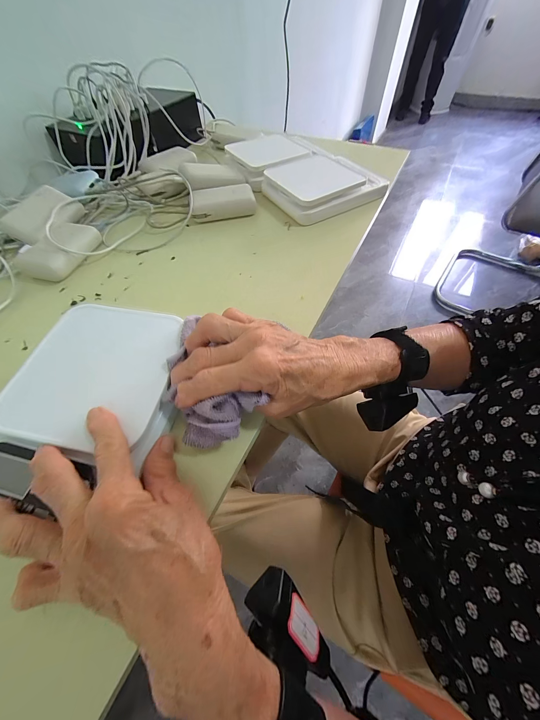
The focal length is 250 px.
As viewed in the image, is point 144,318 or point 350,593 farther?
point 350,593

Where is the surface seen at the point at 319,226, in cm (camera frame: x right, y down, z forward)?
(7.8, -21.3, 40.0)

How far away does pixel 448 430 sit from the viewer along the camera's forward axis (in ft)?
0.893

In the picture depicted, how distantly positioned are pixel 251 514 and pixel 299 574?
111 mm

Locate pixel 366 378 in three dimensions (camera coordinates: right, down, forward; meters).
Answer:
(0.084, 0.016, 0.217)

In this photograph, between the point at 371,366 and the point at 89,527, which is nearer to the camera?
the point at 89,527

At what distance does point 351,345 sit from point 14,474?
288mm

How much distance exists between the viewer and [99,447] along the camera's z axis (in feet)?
0.560

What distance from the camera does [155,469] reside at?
0.183 meters

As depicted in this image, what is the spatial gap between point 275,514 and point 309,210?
0.481 m

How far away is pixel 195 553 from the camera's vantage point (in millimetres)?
142

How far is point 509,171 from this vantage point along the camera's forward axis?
190.2cm

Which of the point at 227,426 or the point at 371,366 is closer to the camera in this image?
the point at 227,426

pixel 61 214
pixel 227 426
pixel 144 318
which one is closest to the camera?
pixel 227 426

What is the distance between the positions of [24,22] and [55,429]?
1.038 m

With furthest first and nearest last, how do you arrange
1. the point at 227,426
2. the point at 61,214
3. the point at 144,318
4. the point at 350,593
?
the point at 61,214
the point at 350,593
the point at 144,318
the point at 227,426

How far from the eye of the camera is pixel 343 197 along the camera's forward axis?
1.264ft

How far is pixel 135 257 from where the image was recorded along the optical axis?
362mm

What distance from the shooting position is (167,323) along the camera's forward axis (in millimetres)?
246

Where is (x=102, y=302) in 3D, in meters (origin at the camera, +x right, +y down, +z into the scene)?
(-0.212, -0.073, 0.318)

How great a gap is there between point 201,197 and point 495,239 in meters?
1.793

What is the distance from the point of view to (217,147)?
558 mm

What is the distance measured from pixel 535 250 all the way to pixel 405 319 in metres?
0.959
